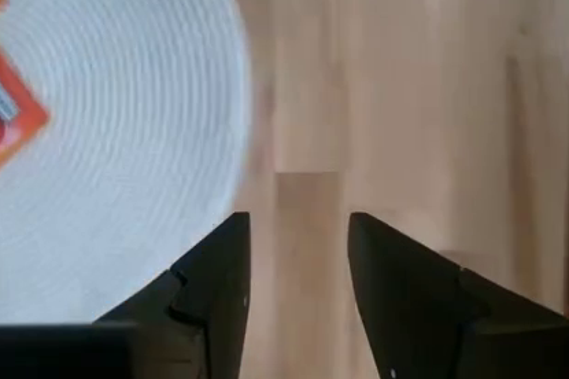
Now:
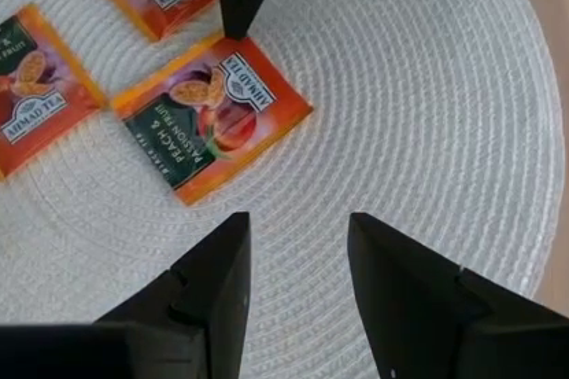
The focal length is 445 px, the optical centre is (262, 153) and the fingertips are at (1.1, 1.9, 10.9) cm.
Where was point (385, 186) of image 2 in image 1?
[106, 177]
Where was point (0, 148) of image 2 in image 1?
out of view
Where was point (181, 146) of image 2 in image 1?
out of view
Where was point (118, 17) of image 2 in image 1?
out of view
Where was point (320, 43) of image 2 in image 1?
[62, 57]
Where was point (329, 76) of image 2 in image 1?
[69, 86]
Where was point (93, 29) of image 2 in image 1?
out of view
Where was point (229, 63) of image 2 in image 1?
out of view
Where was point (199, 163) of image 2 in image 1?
out of view
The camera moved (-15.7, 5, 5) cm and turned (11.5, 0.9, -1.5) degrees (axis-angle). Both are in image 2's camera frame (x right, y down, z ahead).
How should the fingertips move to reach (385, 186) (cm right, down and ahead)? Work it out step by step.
In image 1: (106, 177)
Lens distortion: small
Without the rotation = (106, 177) rotated by (-11.5, -0.9, 1.5) degrees = (91, 265)
Shift in x = 91 - 385 = -294 px
Pixels from centre = 91 - 262 = -171 px
Depth = (focal length * move right - pixels from centre * move ahead) / shift = (445 * (-15.7) - (-171) * 5) / (-294) = (-6986.5 - (-855)) / (-294) = -6131.5 / (-294) = 20.9 cm
Right of the camera = (x - centre x) * depth / focal length = (385 - 262) * 20.9 / 445 = 5.8 cm
Down from the camera = (y - centre y) * depth / focal length = (186 - 153) * 20.9 / 445 = 1.5 cm
Offset = (right, down, depth) - fingertips = (5.8, 1.5, 20.9) - (1.1, 1.9, 10.9) = (4.7, -0.4, 10.0) cm
Between the fingers? no
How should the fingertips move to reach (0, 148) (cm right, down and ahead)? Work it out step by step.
In image 1: out of view, so can't triangulate
Estimated depth ≈ 21.4 cm
Right of the camera = (x - centre x) * depth / focal length = (0 - 262) * 21.4 / 445 = -12.6 cm
Down from the camera = (y - centre y) * depth / focal length = (148 - 153) * 21.4 / 445 = -0.2 cm
Offset = (right, down, depth) - fingertips = (-12.6, -0.2, 21.4) - (1.1, 1.9, 10.9) = (-13.7, -2.1, 10.5) cm
Between the fingers? no
